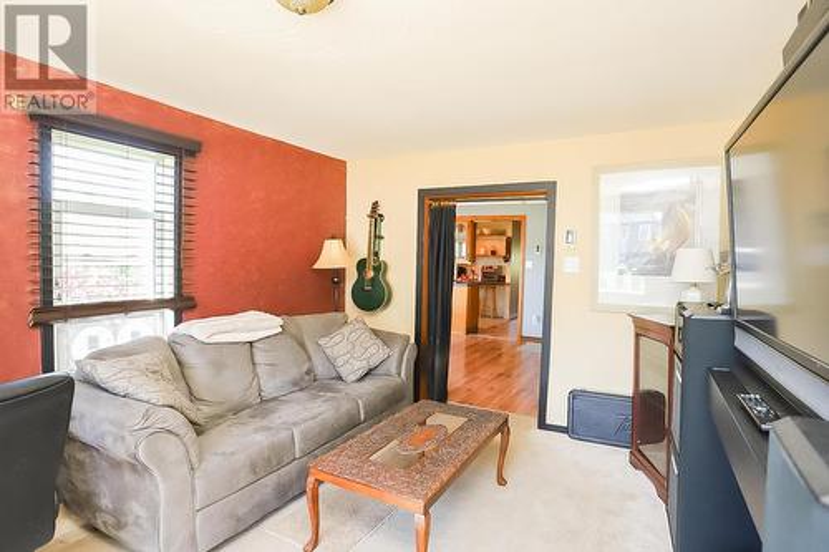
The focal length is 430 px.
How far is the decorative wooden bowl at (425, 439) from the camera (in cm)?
216.8
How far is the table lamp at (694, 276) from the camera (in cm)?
256.8
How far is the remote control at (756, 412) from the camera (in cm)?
116.0
